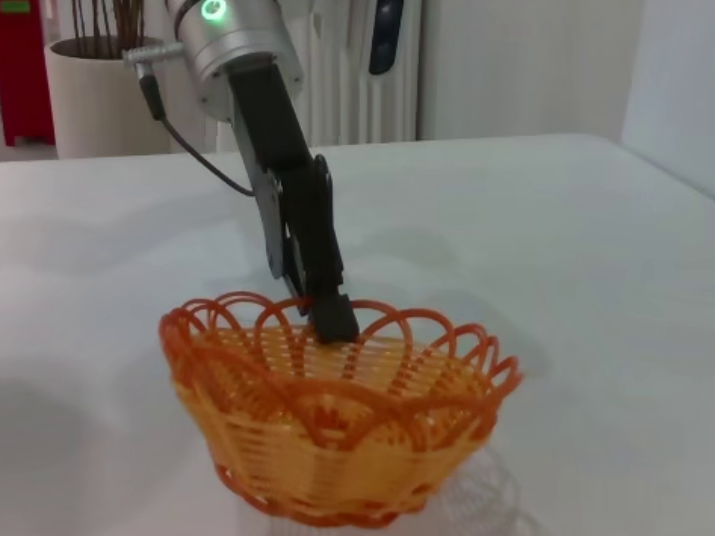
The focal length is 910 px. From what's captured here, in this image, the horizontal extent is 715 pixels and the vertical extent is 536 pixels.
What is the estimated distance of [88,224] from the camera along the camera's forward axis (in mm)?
668

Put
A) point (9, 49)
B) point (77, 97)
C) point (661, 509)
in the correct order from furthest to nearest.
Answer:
point (9, 49) > point (77, 97) > point (661, 509)

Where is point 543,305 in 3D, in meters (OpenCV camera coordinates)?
(0.113, 0.023, 0.555)

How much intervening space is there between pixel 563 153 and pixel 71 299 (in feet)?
1.561

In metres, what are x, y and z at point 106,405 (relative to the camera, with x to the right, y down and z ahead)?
(-0.123, 0.068, 0.451)

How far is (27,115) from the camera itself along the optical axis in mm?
3213

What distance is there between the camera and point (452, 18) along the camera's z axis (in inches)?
72.88

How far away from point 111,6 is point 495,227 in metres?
2.273

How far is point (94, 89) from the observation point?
2.318 meters

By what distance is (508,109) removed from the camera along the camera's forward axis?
5.195 feet

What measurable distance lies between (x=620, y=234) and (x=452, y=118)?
4.191 ft

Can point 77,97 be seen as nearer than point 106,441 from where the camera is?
No

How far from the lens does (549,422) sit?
441 millimetres

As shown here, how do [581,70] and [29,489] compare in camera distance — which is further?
[581,70]

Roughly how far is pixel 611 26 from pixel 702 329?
74.9 cm

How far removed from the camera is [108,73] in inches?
89.82

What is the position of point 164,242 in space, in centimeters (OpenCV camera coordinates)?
(-13.5, -1.8, 63.9)

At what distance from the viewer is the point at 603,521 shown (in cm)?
37.6

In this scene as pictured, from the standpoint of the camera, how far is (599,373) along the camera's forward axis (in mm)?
483

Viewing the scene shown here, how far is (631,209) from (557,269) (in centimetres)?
14.0

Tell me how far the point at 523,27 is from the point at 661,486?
118.7cm

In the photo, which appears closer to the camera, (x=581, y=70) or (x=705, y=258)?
(x=705, y=258)

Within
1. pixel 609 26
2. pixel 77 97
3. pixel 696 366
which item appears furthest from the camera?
pixel 77 97
